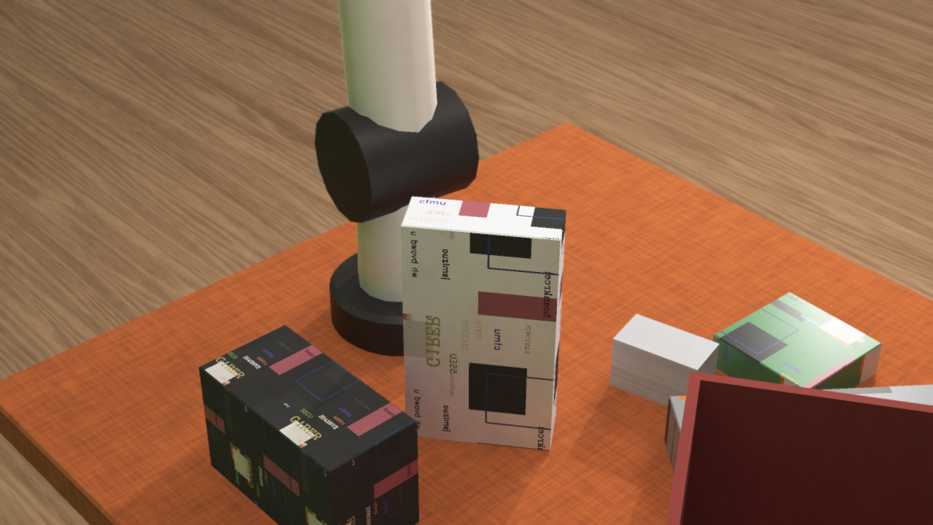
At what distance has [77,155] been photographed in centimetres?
303.0

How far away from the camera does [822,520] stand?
82.6 cm

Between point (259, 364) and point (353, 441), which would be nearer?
point (353, 441)

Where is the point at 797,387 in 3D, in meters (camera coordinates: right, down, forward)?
(0.184, 0.070, 0.785)

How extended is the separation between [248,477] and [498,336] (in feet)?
0.58

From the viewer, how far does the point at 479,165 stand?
1.23 meters

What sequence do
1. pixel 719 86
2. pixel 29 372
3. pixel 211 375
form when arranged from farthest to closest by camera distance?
pixel 719 86 → pixel 29 372 → pixel 211 375

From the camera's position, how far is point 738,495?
82.9 centimetres

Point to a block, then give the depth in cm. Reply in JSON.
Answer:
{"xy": [658, 359], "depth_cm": 94.2}

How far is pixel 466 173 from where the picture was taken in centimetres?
96.0

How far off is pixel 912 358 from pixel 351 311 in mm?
399

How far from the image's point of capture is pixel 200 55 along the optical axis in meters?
3.44

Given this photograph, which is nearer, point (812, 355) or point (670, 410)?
point (670, 410)

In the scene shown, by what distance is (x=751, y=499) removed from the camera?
829mm

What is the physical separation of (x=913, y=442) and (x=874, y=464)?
0.03 metres

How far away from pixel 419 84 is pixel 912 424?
14.66 inches

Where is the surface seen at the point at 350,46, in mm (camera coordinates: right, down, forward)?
(-74, -139, 907)

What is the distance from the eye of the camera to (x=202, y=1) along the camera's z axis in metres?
3.72
